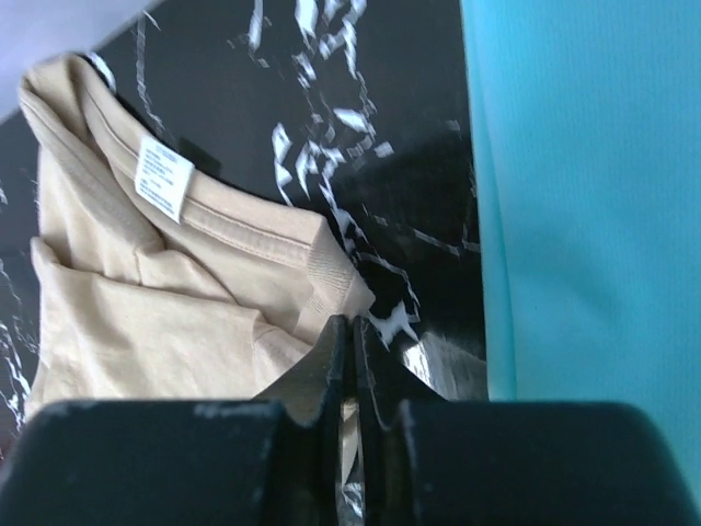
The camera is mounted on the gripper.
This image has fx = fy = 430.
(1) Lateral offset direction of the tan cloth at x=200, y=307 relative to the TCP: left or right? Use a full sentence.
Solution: To bring the tool in line with the tan cloth, nudge it left.
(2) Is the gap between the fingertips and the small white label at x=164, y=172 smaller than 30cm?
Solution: yep
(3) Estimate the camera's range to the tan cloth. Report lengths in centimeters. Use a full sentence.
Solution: The distance between the lens and the tan cloth is 19.6cm.
